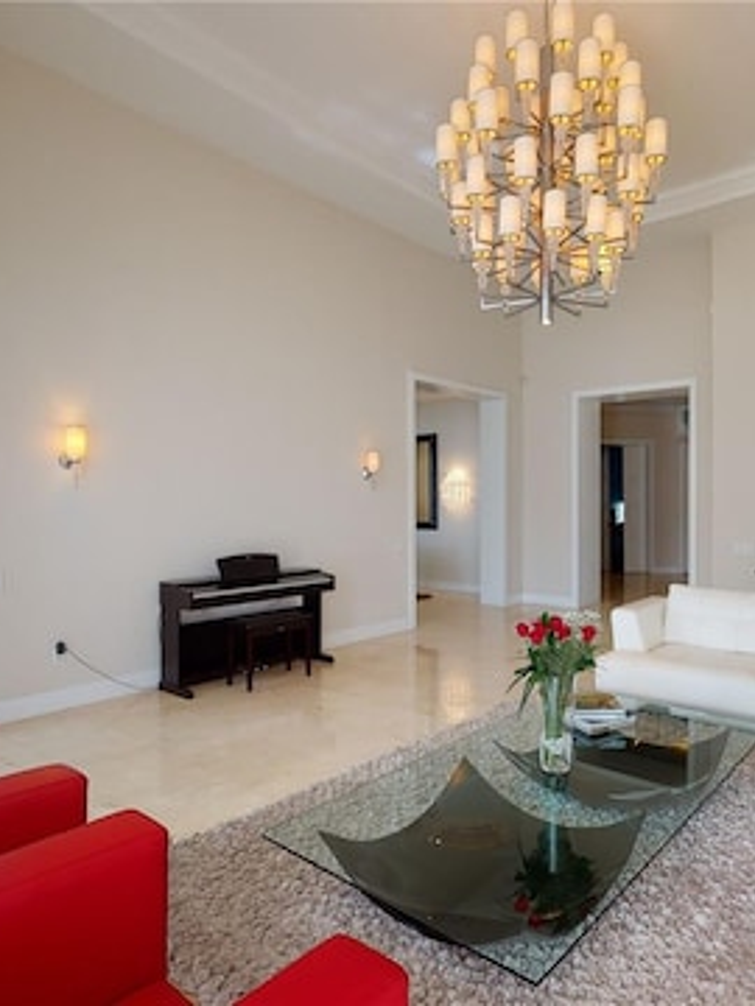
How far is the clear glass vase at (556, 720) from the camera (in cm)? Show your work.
Endpoints: (558, 677), (555, 776)
Actual span: about 38.5 cm
Span in the image = sqrt((558 - 555)^2 + (776 - 677)^2) = 99 px
Focal length: about 690 px
Depth = focal length * actual span / span in the image = 690 * 38.5 / 99 = 268.3 cm
